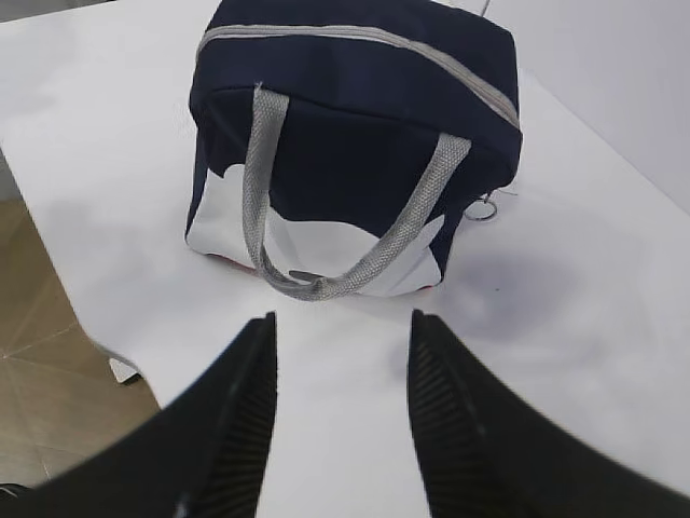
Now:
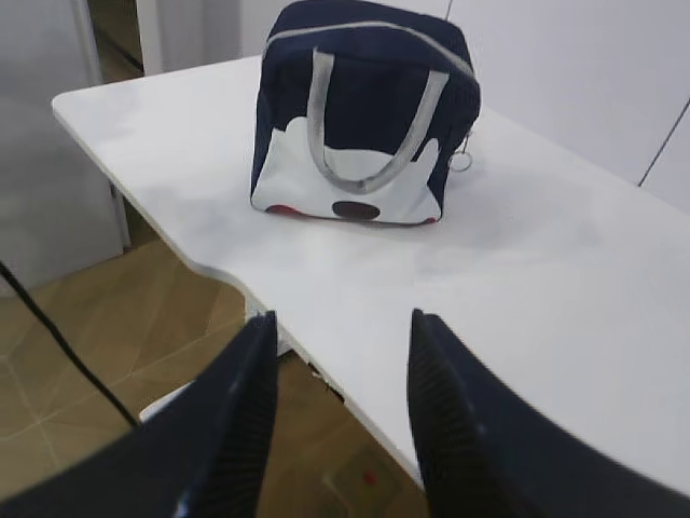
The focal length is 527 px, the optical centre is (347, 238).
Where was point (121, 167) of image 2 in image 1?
[24, 163]
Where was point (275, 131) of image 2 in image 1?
[210, 172]
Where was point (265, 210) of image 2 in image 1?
[203, 255]
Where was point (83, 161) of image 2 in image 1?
hidden
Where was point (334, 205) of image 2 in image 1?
[291, 272]
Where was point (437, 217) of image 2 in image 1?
[434, 283]
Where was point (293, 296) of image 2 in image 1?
hidden
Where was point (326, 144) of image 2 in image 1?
[275, 214]
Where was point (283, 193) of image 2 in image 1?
[224, 245]
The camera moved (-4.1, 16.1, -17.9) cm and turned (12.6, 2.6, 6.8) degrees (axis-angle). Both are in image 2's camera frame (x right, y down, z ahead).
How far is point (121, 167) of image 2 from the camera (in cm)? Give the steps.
Same point in image 1: (24, 163)
Lens distortion: small
With the camera's turn undone = (24, 163) rotated by (-12.6, -2.6, -6.8) degrees = (-10, 320)
Parallax in y = 320 - 167 = 153 px
Pixels from centre = 320 - 238 = 82 px
Depth = (focal length * move down - pixels from centre * move ahead) / parallax = (527 * 16.1 - 82 * (-17.9)) / 153 = (8484.7 - (-1467.8)) / 153 = 9952.5 / 153 = 65.0 cm
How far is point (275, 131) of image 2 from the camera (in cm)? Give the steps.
Same point in image 1: (210, 172)
Lens distortion: small
With the camera's turn undone = (210, 172) rotated by (-12.6, -2.6, -6.8) degrees = (184, 306)
Parallax in y = 306 - 131 = 175 px
Pixels from centre = 306 - 238 = 68 px
Depth = (focal length * move down - pixels from centre * move ahead) / parallax = (527 * 16.1 - 68 * (-17.9)) / 175 = (8484.7 - (-1217.2)) / 175 = 9701.9 / 175 = 55.4 cm
